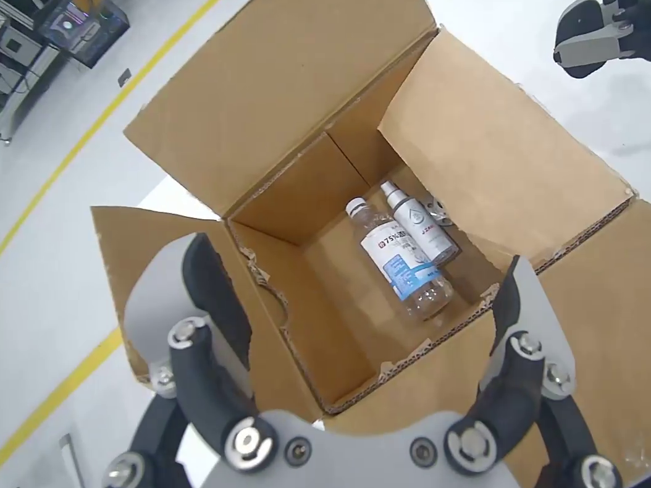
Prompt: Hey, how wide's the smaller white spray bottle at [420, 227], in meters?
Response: roughly 0.038 meters

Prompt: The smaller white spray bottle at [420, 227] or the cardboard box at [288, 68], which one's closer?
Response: Going with the cardboard box.

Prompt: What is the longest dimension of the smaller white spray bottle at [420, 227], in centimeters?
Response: 14.1 centimeters.

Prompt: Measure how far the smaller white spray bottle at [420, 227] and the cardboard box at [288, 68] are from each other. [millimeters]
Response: Best guess: 229 millimeters.

